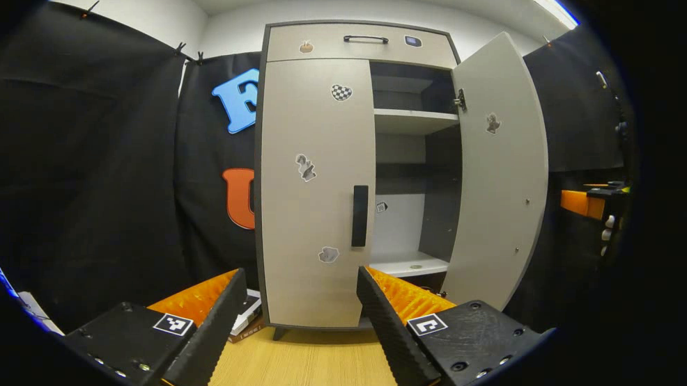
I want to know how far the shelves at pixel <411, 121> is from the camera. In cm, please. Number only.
50.7
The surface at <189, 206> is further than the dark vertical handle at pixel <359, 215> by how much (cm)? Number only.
39.1
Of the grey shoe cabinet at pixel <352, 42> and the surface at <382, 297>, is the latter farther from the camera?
no
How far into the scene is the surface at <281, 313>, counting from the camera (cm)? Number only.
48.8
